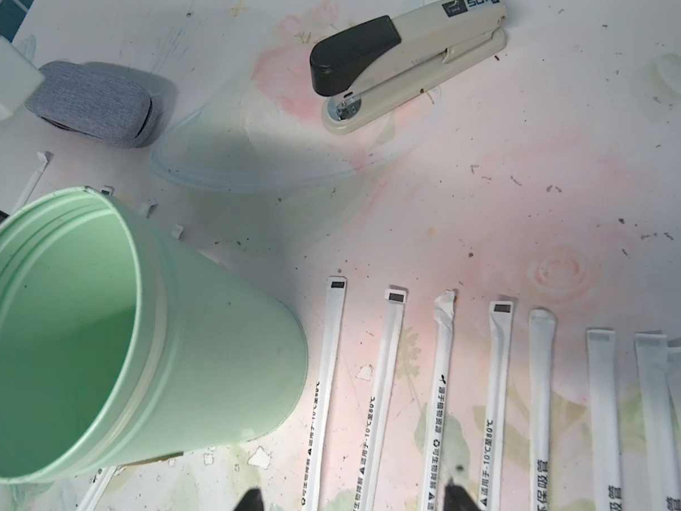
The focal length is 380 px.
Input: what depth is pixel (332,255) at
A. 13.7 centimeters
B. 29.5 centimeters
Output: B.
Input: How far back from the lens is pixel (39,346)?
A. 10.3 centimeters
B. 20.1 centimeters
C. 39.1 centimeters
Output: B.
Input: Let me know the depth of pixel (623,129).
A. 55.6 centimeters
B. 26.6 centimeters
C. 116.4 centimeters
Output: B.
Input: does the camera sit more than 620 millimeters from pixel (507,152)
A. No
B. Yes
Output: A.
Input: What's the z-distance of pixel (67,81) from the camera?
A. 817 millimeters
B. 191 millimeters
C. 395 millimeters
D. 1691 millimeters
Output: C.
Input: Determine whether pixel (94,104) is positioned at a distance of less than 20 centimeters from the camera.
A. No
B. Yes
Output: A.
